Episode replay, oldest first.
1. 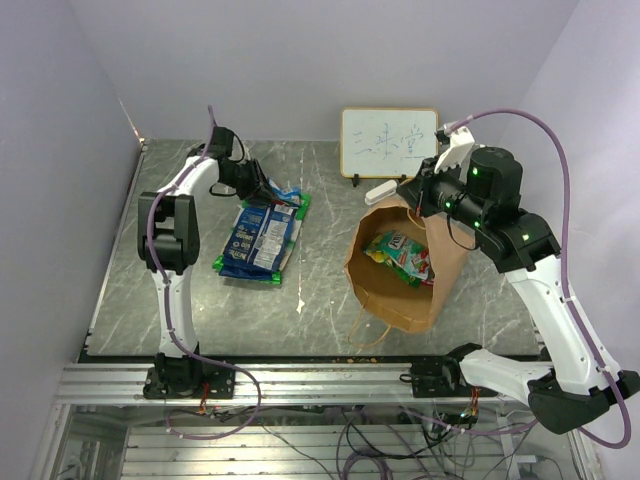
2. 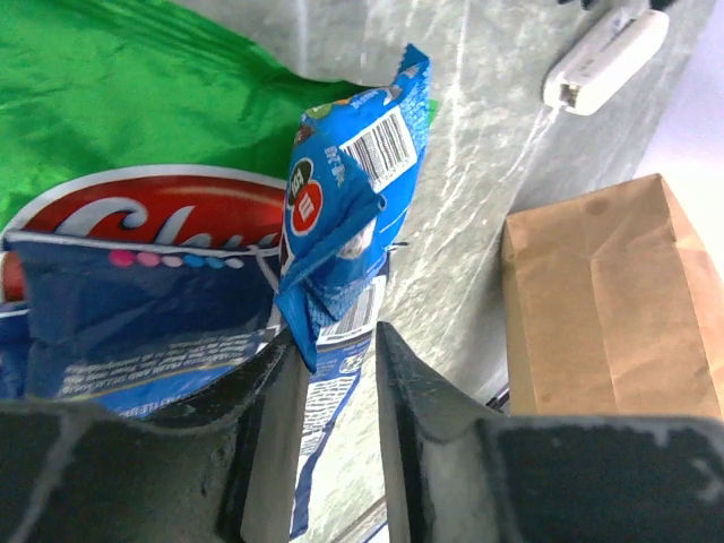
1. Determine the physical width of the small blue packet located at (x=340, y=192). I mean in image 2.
around 4.3 cm
